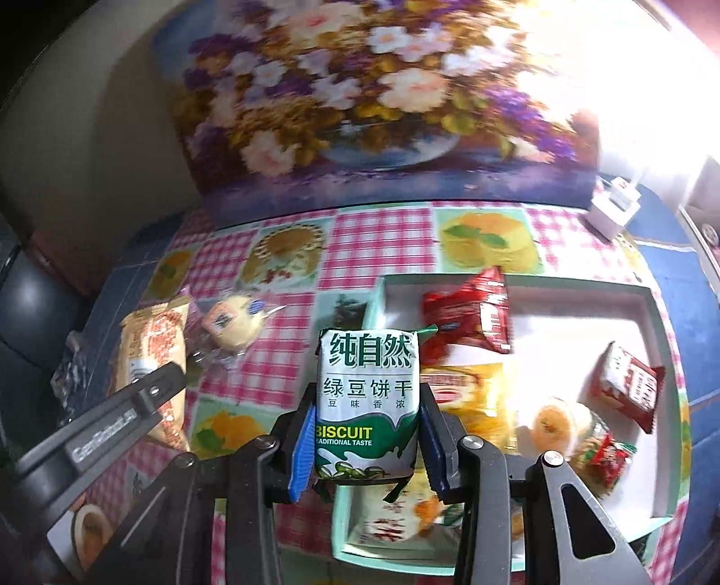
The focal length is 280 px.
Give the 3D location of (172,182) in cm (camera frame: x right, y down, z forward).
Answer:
(-43.1, -30.3, 45.4)

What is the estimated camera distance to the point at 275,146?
302mm

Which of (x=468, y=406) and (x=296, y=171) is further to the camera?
(x=296, y=171)

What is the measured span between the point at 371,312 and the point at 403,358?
0.406 feet

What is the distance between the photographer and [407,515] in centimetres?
14.8

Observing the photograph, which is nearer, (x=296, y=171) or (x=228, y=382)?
(x=228, y=382)

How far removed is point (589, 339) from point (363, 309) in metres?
0.222

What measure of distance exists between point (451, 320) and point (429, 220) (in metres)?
0.170

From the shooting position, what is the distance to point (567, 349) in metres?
0.194

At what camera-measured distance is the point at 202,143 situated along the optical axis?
300 millimetres

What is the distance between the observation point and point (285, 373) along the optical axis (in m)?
0.249

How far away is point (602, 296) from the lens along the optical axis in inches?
7.72

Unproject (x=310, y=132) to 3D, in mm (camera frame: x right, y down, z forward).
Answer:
(-68, -230, 284)

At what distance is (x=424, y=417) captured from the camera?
0.091 meters

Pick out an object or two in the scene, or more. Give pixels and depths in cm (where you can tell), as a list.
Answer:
- yellow packet (468, 392): 15.9 cm
- red packet (473, 315): 17.9 cm
- green biscuit packet (367, 405): 9.7 cm
- clear-wrapped bun (232, 322)

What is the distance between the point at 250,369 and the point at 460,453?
0.238m

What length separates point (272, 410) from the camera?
0.233 m

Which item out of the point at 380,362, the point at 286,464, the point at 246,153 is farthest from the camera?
the point at 246,153
